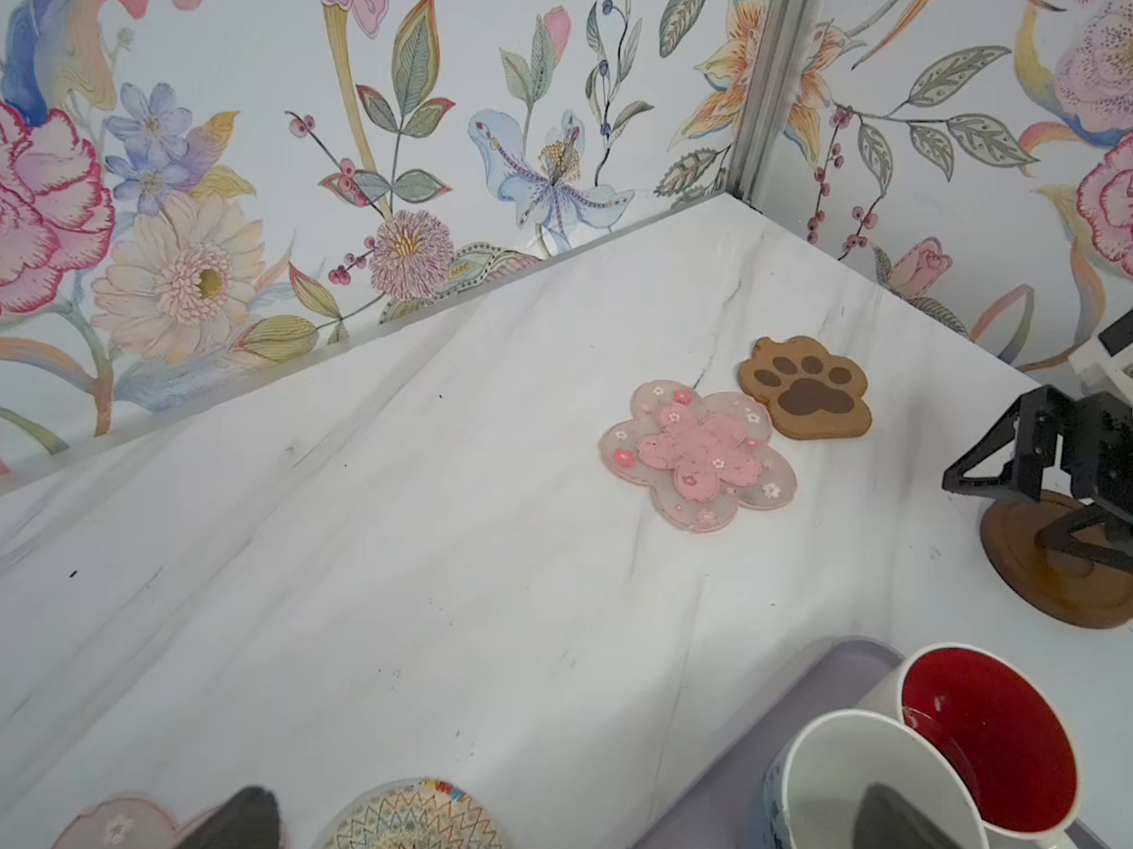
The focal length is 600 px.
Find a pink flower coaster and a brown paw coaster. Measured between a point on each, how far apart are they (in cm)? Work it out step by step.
Pink flower coaster: pixel (689, 446), depth ≈ 49.1 cm
Brown paw coaster: pixel (813, 383), depth ≈ 53.9 cm
Difference across the image ≈ 13.4 cm
Depth difference = 53.9 - 49.1 = 4.8 cm
Distance = √(difference across the image² + depth difference²) = √(13.4² + 4.8²) = 14.2 cm
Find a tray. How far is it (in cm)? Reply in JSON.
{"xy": [701, 821], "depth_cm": 32.1}
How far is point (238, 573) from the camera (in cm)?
40.2
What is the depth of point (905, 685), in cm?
31.0
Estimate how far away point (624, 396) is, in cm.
52.4
